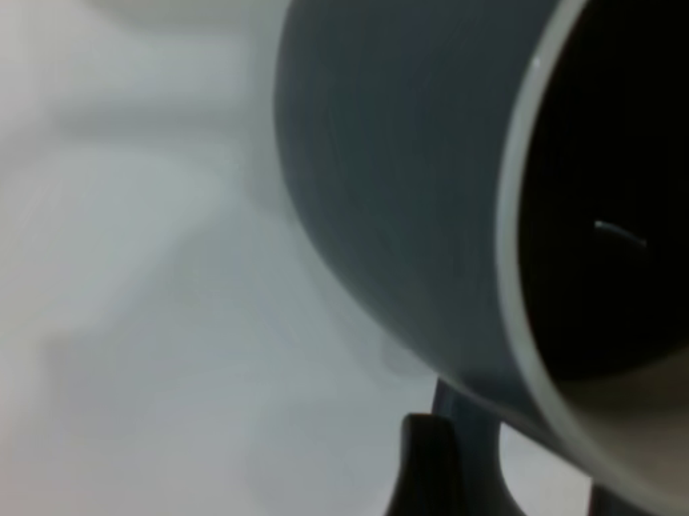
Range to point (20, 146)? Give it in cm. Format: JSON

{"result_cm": 17.2}

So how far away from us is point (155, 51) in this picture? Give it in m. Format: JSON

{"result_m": 0.174}

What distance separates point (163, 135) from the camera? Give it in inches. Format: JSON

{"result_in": 7.1}

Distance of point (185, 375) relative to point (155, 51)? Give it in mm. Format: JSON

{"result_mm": 78}

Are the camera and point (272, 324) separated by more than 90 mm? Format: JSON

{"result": true}

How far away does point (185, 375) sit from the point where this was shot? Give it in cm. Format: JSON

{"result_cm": 20.0}

